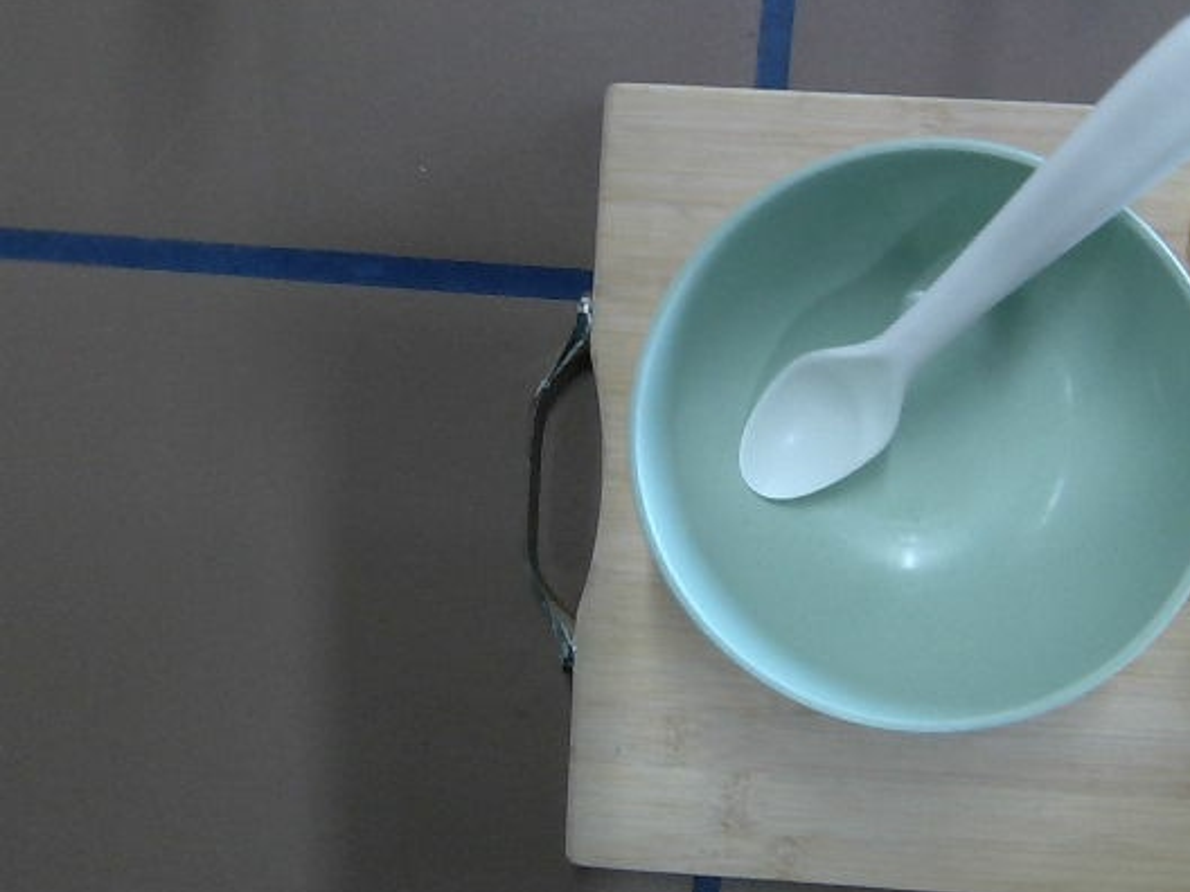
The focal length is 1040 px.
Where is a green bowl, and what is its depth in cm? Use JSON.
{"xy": [1004, 559], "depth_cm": 27.8}
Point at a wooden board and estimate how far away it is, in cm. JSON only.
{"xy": [1105, 800], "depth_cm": 31.7}
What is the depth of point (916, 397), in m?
0.290
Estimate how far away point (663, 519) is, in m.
0.248
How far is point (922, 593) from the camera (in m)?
0.281
